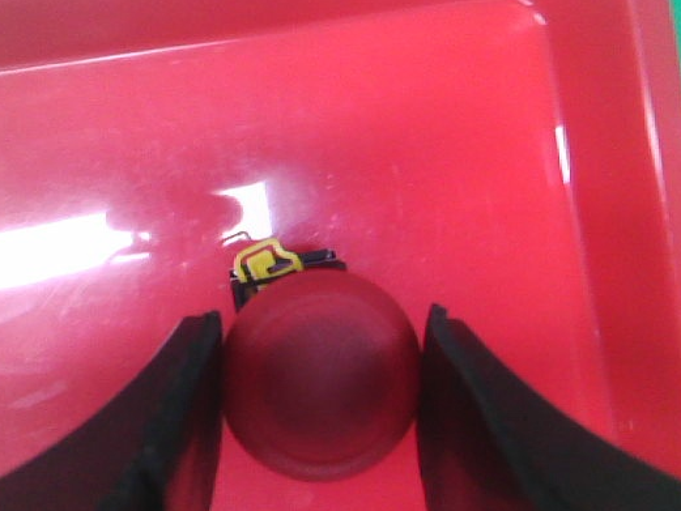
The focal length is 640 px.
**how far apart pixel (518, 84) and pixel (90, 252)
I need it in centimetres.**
It's about 14.5 centimetres.

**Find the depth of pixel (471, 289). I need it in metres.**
Depth: 0.211 metres.

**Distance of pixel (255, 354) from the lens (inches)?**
Approximately 4.5 inches.

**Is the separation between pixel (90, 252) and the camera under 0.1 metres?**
nope

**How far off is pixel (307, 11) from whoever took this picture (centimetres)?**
Approximately 18.9 centimetres.

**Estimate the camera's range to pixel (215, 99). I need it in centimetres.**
It's 19.1 centimetres away.

